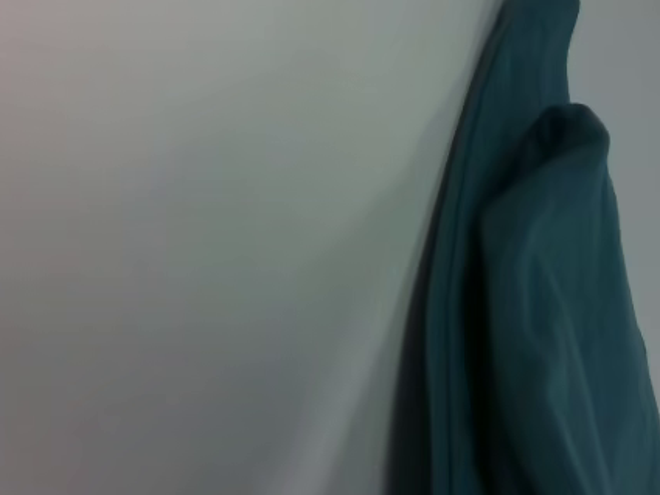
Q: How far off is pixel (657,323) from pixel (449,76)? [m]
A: 0.297 m
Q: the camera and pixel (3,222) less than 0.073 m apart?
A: no
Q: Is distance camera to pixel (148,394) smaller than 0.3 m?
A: yes
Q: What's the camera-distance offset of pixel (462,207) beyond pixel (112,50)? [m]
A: 0.101 m
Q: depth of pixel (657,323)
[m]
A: 0.478 m
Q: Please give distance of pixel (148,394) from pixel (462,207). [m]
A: 0.115 m
